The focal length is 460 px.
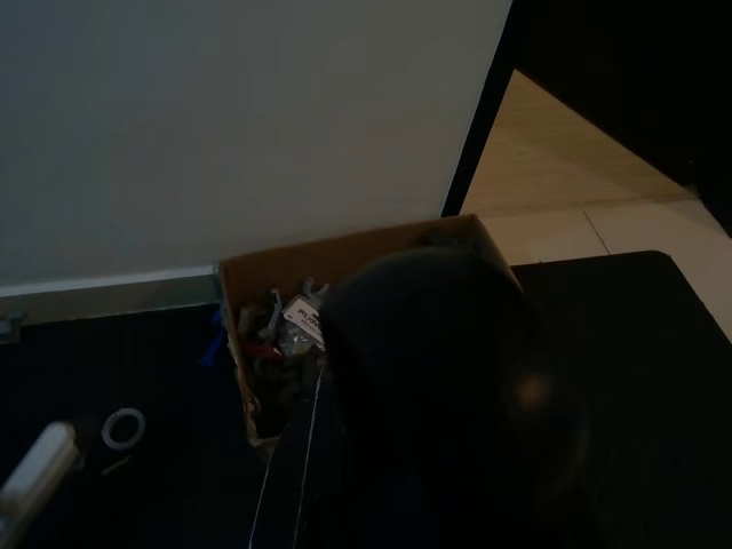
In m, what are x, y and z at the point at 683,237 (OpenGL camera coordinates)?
(0.629, 0.066, -0.908)

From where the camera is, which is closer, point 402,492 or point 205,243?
point 402,492

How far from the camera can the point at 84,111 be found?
460 mm

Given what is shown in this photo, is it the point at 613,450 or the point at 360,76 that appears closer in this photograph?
the point at 360,76

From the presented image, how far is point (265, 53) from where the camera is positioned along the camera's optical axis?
1.466ft

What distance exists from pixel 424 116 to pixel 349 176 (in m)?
0.120

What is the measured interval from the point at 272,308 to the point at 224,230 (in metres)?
0.125

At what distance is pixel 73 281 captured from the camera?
65.4 centimetres

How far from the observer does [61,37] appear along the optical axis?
15.93 inches

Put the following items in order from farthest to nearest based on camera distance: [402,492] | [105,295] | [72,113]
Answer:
[105,295], [72,113], [402,492]

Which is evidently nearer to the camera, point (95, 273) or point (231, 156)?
point (231, 156)

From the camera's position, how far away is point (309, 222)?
2.118 feet

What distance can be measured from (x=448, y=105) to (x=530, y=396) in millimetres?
515

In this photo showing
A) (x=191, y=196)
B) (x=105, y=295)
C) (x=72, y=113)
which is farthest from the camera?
(x=105, y=295)

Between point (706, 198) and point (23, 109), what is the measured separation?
1.175 meters

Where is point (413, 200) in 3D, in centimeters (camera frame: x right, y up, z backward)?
(6.9, 9.8, -64.9)

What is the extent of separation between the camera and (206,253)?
656 mm

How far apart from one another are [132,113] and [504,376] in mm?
506

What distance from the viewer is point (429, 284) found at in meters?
0.084

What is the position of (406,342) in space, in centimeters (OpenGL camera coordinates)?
(0.7, -1.2, -7.6)

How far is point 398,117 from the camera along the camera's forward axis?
536 mm

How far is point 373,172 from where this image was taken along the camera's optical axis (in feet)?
1.954

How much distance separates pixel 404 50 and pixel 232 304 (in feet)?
1.260
